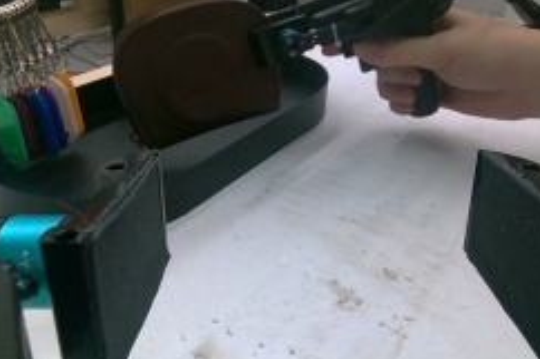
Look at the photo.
| required jaw opening for the brown pouch | 9.0 centimeters. |
| camera depth of the brown pouch | 31.2 centimeters. |
